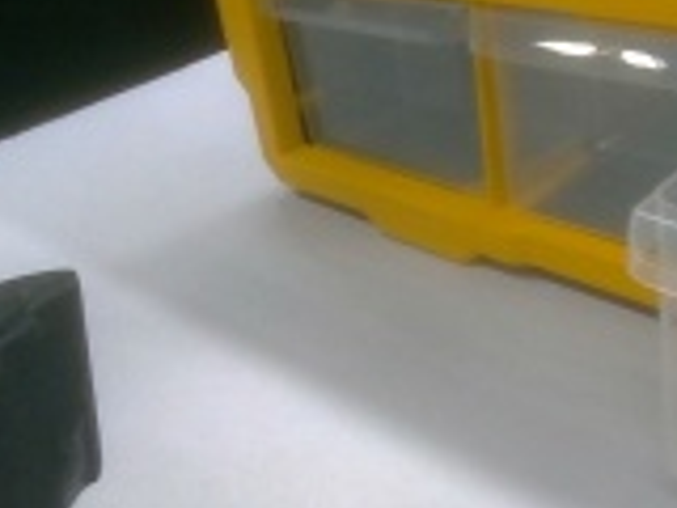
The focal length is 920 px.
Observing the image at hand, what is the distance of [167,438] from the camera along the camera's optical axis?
1.022 ft

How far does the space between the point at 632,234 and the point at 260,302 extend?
0.21 meters

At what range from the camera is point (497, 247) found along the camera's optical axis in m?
0.35

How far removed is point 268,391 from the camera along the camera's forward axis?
32.2cm

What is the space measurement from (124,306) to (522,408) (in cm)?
17.6

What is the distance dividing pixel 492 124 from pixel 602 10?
0.243 ft

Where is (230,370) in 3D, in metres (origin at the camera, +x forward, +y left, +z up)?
(0.337, 0.037, -0.042)

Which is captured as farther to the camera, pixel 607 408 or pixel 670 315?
pixel 607 408

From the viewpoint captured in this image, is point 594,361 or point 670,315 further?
point 594,361

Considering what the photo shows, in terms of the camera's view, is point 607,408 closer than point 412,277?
Yes

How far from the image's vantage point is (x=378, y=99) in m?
0.39

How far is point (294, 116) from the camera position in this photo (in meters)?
0.43

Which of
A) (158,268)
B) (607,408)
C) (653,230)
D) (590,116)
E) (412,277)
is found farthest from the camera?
(158,268)

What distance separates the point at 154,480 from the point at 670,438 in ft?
0.53

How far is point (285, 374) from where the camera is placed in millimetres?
330

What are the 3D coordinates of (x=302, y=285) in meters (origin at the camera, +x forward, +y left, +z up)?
(0.377, 0.013, -0.013)

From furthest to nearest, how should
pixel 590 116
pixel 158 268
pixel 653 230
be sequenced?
pixel 158 268 > pixel 590 116 > pixel 653 230

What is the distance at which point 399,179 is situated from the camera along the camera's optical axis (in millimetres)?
394

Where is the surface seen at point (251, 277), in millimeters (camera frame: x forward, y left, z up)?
(390, 35, -10)

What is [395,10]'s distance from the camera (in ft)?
1.11

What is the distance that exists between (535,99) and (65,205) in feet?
0.85

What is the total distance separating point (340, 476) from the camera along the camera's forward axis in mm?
281

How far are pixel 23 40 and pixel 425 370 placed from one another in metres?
0.38
